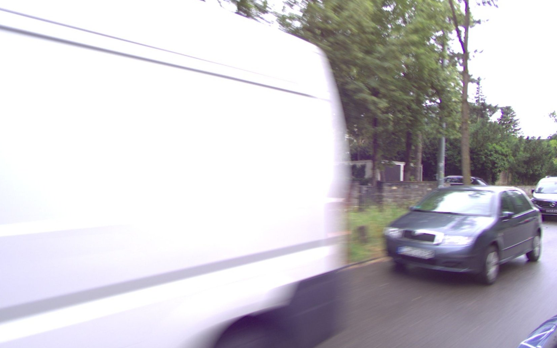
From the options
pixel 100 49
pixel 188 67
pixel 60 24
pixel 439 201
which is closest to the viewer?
pixel 60 24

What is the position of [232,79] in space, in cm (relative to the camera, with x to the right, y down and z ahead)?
(-23, -44, 161)

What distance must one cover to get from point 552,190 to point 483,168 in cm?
1257

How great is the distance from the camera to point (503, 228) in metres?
5.46

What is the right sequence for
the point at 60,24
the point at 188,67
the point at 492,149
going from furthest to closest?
the point at 492,149 → the point at 188,67 → the point at 60,24

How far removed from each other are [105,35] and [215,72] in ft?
1.58

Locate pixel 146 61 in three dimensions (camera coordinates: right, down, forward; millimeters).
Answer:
(-565, -463, 1401)

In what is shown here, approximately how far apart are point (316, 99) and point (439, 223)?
4.06 meters

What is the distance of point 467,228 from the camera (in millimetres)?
5025

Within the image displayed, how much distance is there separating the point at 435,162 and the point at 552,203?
1368cm

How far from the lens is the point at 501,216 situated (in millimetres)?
5380

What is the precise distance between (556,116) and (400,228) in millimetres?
42901

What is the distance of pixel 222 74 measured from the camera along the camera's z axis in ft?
5.15

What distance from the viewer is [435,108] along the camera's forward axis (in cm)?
1609

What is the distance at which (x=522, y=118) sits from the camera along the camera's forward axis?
70859 millimetres

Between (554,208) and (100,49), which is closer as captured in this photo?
(100,49)

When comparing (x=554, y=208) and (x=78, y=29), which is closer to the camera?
(x=78, y=29)

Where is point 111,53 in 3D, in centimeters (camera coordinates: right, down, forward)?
(-67, -46, 132)

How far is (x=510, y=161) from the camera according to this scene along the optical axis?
29062 millimetres

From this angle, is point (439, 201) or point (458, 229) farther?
point (439, 201)

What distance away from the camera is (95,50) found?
4.23 ft

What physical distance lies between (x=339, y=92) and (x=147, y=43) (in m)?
1.41

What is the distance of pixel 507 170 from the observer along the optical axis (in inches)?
1154
